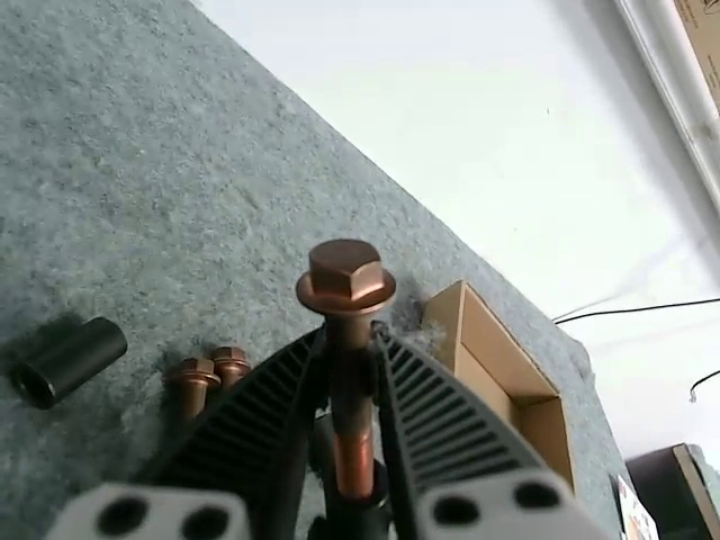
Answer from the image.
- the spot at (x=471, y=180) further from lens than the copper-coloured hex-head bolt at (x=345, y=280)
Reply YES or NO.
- YES
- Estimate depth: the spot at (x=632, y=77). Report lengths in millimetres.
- 436 millimetres
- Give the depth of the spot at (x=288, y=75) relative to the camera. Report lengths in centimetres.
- 41.6 centimetres
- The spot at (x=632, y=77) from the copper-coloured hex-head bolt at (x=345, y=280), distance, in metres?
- 0.436 metres
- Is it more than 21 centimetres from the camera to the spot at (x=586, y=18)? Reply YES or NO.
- YES
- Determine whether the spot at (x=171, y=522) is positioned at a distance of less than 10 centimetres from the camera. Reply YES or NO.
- YES
